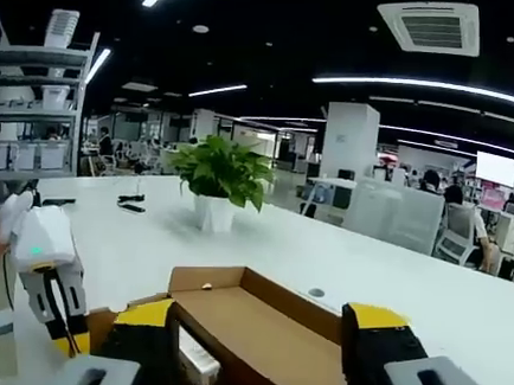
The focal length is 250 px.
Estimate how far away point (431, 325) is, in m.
0.386
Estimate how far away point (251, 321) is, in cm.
30.8
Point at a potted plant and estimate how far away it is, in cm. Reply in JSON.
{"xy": [223, 171], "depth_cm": 78.1}
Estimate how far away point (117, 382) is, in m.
0.047
